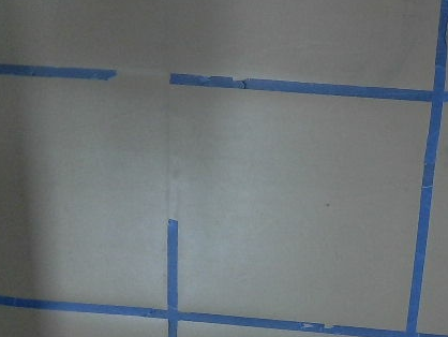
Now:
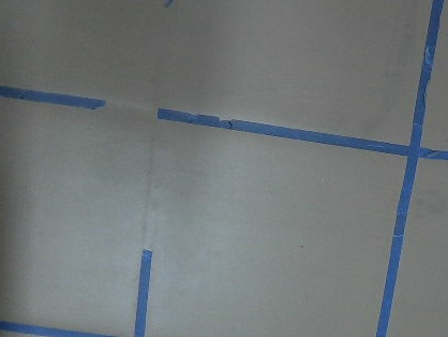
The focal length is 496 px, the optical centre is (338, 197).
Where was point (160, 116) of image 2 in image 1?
[172, 81]
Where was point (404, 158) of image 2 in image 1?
[428, 104]
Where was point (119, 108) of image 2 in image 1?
[131, 77]
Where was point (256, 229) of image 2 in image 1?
[280, 190]
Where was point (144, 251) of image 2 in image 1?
[169, 221]
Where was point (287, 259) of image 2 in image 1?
[314, 219]
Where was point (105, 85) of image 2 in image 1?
[115, 54]
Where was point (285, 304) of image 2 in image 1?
[315, 265]
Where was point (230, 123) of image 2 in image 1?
[245, 83]
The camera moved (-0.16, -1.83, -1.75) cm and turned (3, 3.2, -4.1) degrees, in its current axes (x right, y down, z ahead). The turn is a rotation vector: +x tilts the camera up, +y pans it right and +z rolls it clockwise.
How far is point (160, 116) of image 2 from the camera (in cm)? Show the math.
Same point in image 1: (172, 81)
Lens distortion: small
With the camera's turn undone = (172, 81) rotated by (-3, -3.2, 4.1) degrees = (151, 93)
Parallax in y = 93 − 116 = -23 px
Pixels from centre = 93 − 197 = -104 px
Depth = (focal length × move down − pixels from centre × move ahead) ÷ parallax = (496 × (-1.83) − (-104) × (-1.75)) ÷ (-23) = (-907.68 − 182) ÷ (-23) = -1089.68 ÷ (-23) = 47.4 cm
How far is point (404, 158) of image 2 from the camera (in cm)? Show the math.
Same point in image 1: (428, 104)
Lens distortion: small
With the camera's turn undone = (428, 104) rotated by (-3, -3.2, 4.1) degrees = (404, 137)
Parallax in y = 137 − 158 = -21 px
Pixels from centre = 137 − 197 = -60 px
Depth = (focal length × move down − pixels from centre × move ahead) ÷ parallax = (496 × (-1.83) − (-60) × (-1.75)) ÷ (-21) = (-907.68 − 105) ÷ (-21) = -1012.68 ÷ (-21) = 48.2 cm
